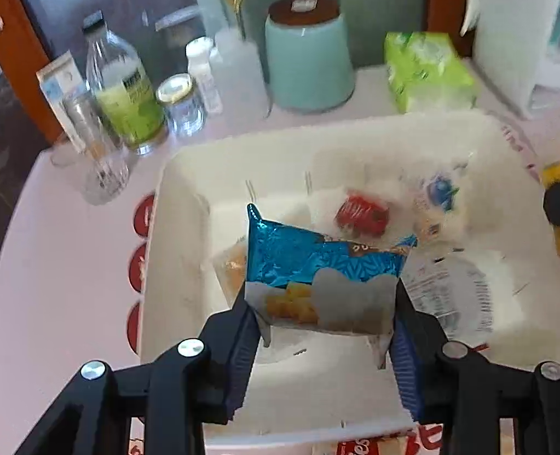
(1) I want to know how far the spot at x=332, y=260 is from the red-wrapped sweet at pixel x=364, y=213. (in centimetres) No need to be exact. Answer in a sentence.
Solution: The Euclidean distance from the spot at x=332, y=260 to the red-wrapped sweet at pixel x=364, y=213 measures 21 centimeters.
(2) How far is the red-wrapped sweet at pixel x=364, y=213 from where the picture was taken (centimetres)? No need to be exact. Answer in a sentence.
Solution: From where the picture was taken, the red-wrapped sweet at pixel x=364, y=213 is about 30 centimeters away.
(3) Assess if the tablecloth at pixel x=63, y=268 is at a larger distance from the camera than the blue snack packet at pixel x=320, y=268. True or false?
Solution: true
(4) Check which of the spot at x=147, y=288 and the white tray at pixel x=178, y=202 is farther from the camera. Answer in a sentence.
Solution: As for the spot at x=147, y=288 and the white tray at pixel x=178, y=202, the farther away is the white tray at pixel x=178, y=202.
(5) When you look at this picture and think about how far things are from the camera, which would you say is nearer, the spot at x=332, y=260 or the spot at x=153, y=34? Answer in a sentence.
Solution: Measured from the camera, the closer of the spot at x=332, y=260 and the spot at x=153, y=34 is the spot at x=332, y=260.
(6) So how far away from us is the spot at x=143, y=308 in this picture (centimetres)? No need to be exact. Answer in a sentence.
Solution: The depth at the spot at x=143, y=308 is 22 centimeters.
